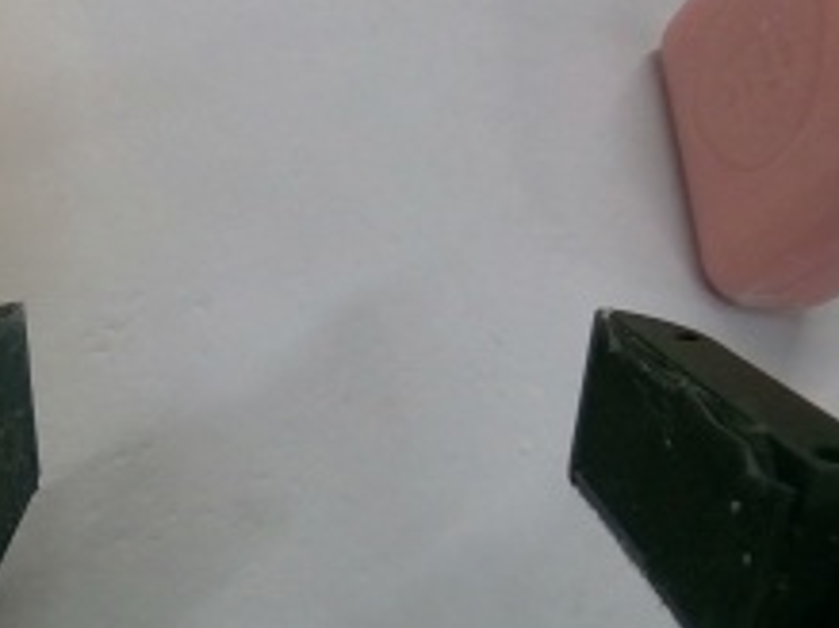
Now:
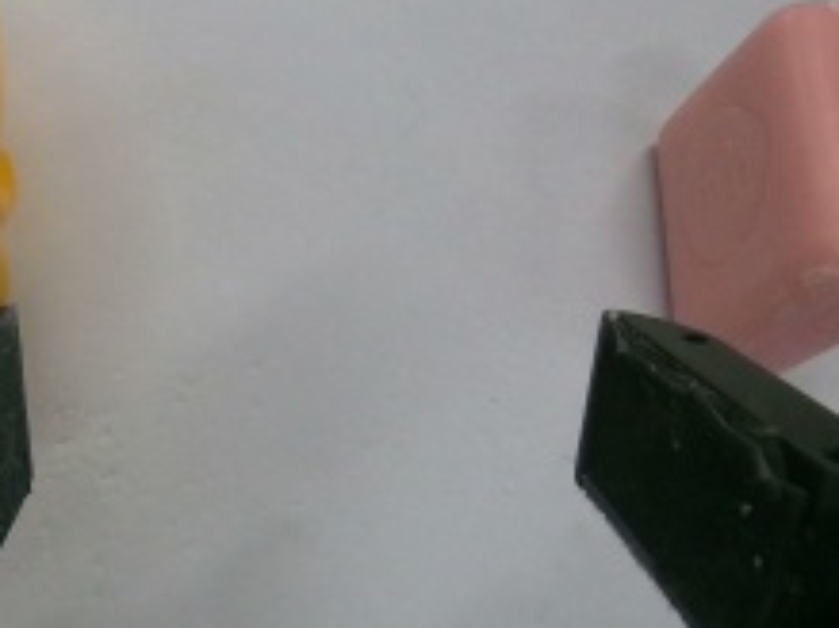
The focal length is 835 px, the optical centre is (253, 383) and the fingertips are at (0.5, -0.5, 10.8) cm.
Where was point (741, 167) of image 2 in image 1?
[783, 47]
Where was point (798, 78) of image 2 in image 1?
out of view
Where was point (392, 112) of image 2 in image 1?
[353, 9]
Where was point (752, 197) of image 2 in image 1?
[802, 78]
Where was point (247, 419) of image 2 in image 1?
[192, 371]
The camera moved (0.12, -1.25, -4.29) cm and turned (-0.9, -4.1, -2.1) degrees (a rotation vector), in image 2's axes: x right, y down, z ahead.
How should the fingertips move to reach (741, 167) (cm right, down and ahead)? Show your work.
Match in image 1: (783, 47)
Lens distortion: small
With the camera's turn undone = (783, 47) rotated by (0.9, 4.1, 2.1) degrees = (888, 36)
Disparity in x = 888 - 741 = 147 px
Pixels from centre = 888 - 253 = 635 px
Depth = (focal length * move right - pixels from centre * move ahead) / disparity = (835 * 0.12 - 635 * (-4.29)) / 147 = (100.2 - (-2724.15)) / 147 = 2824.35 / 147 = 19.2 cm
Right of the camera = (x - centre x) * depth / focal length = (741 - 253) * 19.2 / 835 = 11.2 cm
Down from the camera = (y - centre y) * depth / focal length = (167 - 383) * 19.2 / 835 = -5.0 cm
Offset = (right, down, depth) - fingertips = (11.2, -5.0, 19.2) - (0.5, -0.5, 10.8) = (10.7, -4.5, 8.4) cm
Between the fingers? no
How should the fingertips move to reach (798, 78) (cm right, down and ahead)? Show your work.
Match in image 1: out of view, so can't triangulate
Depth ~ 18.3 cm
Right of the camera ~ 12.1 cm
Down from the camera ~ -6.8 cm
Offset = (right, down, depth) - fingertips = (12.1, -6.8, 18.3) - (0.5, -0.5, 10.8) = (11.6, -6.3, 7.5) cm
Between the fingers? no
